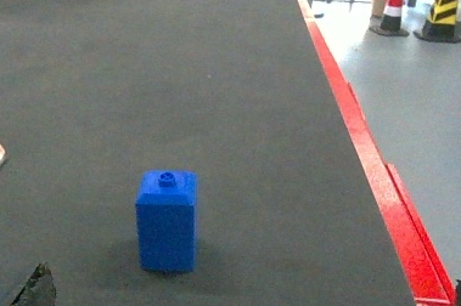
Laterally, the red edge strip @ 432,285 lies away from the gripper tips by 17 centimeters right.
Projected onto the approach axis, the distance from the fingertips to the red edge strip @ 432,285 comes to 23 centimeters.
